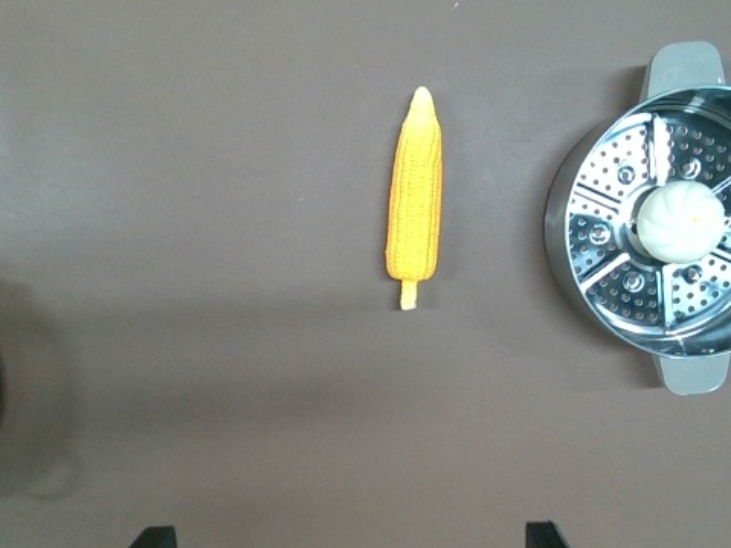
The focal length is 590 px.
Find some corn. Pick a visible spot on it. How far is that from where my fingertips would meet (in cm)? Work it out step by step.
Where the fingertips would meet: at (353, 533), depth ≈ 16.4 cm
Corn: at (415, 202), depth ≈ 54.6 cm
Forward = object depth − fingertip depth = 54.6 − 16.4 = 38.2 cm
Right of the fingertips ≈ 3.2 cm
Down from the fingertips ≈ -16.7 cm
Total distance = √(forward² + right² + down²) = √(38.2² + 3.2² + (-16.7)²) = 41.8 cm
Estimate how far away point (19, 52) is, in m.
0.570
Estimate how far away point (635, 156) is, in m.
0.573
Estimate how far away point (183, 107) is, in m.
0.575
